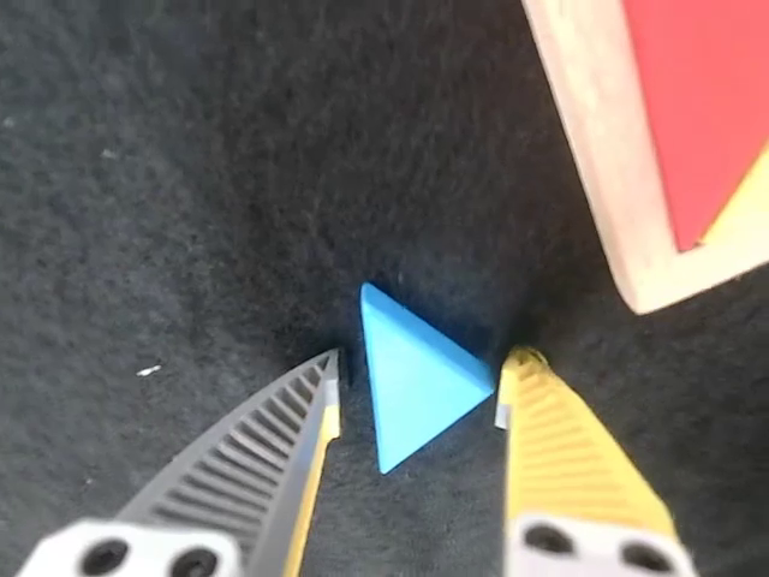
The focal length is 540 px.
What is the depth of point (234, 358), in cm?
12.3
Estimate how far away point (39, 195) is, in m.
0.102
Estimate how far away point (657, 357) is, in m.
0.128
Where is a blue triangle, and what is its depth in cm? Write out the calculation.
Pixel: (428, 381)
Opposite edges: (370, 379), (487, 365)
Apparent size = √((487 - 370)² + (379 - 365)²) = 118 px
True size ≈ 2.7 cm
Depth = focal length · true size / apparent size = 540 · 2.7 / 118 = 12.4 cm
